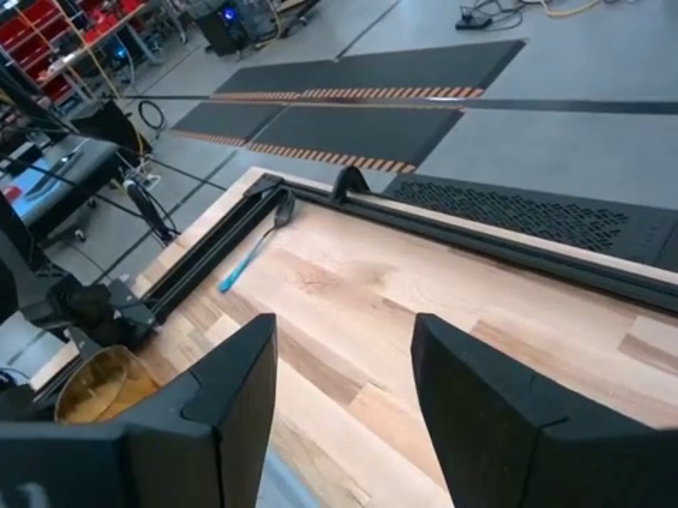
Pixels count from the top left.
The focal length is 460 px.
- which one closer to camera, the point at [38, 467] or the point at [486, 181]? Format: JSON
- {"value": "point at [38, 467]"}
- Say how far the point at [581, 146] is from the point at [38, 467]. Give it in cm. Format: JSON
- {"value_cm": 221.4}
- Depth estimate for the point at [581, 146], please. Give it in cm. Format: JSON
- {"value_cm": 195.1}
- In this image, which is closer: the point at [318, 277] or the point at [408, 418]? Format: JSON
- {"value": "point at [408, 418]"}
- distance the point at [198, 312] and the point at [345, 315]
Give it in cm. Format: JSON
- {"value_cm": 26.5}
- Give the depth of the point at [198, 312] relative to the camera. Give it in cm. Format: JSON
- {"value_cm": 69.8}
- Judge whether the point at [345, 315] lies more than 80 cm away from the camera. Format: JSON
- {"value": false}
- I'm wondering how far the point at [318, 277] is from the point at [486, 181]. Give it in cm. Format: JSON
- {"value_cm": 161.2}
